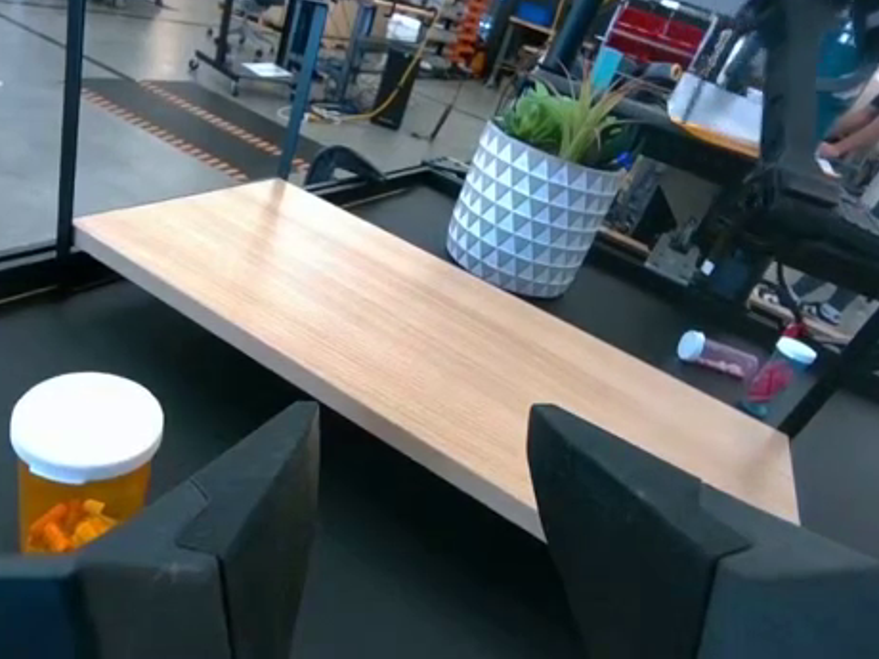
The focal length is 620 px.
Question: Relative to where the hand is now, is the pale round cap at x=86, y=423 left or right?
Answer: left

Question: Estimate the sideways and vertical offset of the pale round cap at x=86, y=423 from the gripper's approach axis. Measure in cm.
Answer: 9.8 to the left, 3.9 down

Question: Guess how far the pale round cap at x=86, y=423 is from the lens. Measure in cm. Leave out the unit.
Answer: 19.1

